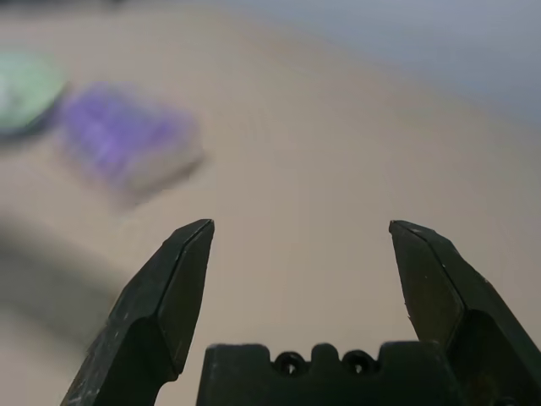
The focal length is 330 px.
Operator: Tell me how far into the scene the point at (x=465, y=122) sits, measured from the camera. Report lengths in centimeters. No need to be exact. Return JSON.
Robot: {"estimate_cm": 75}
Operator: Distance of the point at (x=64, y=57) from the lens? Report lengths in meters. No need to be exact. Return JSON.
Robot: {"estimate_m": 0.54}
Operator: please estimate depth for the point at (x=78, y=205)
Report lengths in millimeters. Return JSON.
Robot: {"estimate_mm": 325}
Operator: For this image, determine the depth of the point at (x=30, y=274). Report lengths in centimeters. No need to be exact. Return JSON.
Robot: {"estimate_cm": 26}
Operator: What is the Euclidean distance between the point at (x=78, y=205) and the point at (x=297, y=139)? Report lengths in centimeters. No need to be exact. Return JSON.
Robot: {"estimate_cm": 32}
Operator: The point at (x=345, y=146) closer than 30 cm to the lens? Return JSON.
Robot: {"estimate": false}
